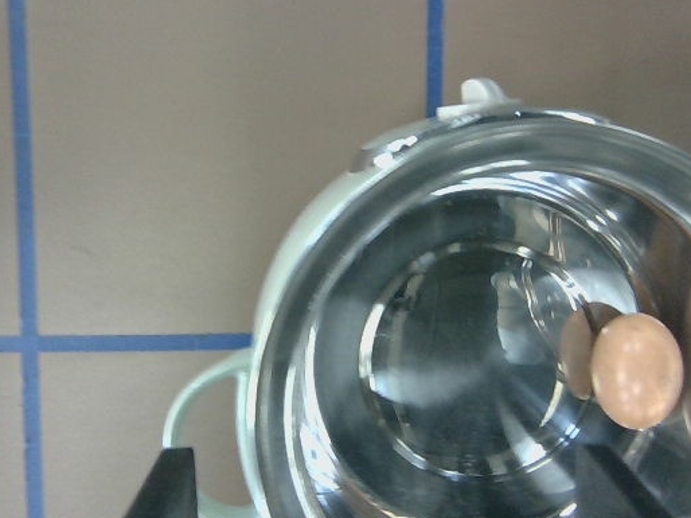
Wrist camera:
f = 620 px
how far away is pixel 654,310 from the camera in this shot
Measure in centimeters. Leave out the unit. 32.3
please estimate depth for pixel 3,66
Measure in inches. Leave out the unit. 13.8
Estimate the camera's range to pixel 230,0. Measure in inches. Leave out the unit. 14.0
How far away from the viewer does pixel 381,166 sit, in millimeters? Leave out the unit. 241
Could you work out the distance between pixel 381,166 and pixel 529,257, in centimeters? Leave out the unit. 13.9
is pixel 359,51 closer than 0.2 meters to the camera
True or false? False
